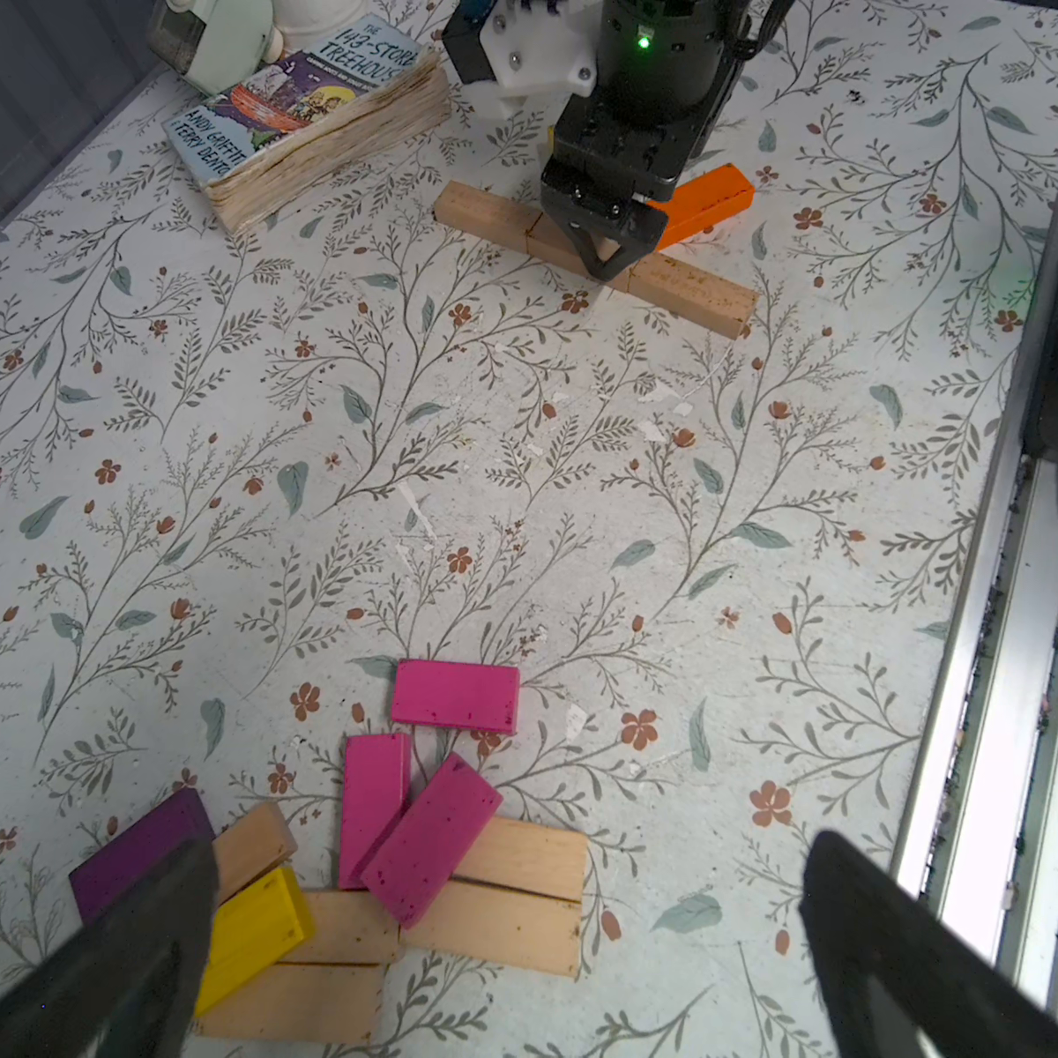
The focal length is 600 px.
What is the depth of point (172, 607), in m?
0.33
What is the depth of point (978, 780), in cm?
26.0
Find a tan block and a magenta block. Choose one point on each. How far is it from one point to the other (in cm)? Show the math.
Tan block: pixel (308, 1004), depth ≈ 24.2 cm
Magenta block: pixel (420, 853), depth ≈ 24.5 cm
Offset in the image plane ≈ 7.2 cm
Depth offset = 24.5 - 24.2 = 0.3 cm
Distance = √(offset in the image plane² + depth offset²) = √(7.2² + 0.3²) = 7.2 cm
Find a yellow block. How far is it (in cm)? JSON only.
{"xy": [261, 923], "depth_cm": 24.3}
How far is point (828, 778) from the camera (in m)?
0.27
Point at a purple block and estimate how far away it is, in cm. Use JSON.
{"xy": [114, 868], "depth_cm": 27.1}
